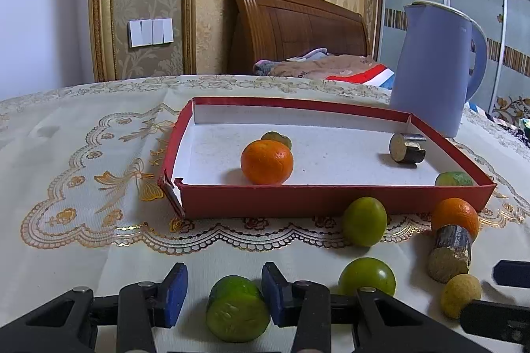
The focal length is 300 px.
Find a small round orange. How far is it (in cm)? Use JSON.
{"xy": [265, 160], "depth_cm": 23.2}
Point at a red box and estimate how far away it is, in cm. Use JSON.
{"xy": [342, 160], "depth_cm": 29.2}
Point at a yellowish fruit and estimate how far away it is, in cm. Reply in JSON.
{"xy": [463, 288], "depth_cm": 12.9}
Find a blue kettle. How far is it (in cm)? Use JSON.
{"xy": [434, 84], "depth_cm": 37.2}
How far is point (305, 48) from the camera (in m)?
1.438
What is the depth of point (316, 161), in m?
0.289
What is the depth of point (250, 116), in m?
0.354
